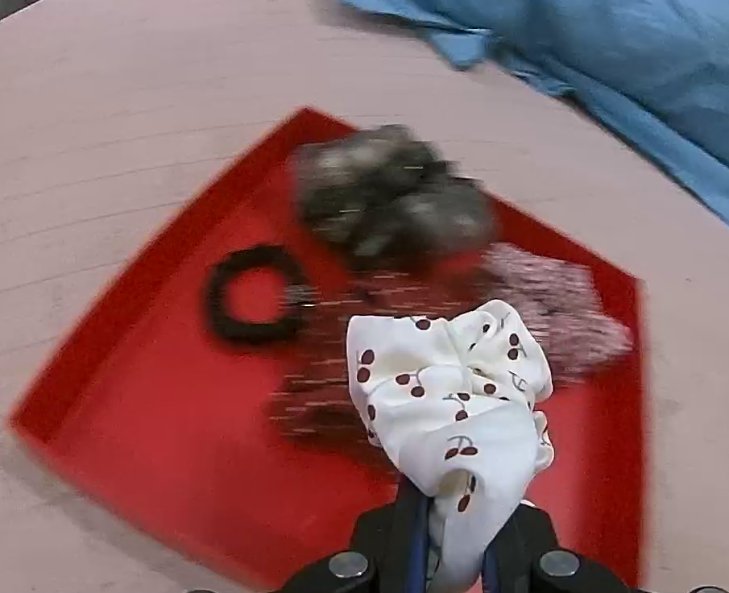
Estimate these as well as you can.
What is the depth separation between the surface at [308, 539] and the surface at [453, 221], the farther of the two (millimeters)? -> approximately 55 millimetres
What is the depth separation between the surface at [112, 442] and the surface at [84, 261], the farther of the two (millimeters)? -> approximately 51 millimetres
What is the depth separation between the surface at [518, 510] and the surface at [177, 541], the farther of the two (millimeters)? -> approximately 46 millimetres
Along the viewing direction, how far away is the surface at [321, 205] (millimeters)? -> approximately 238 millimetres
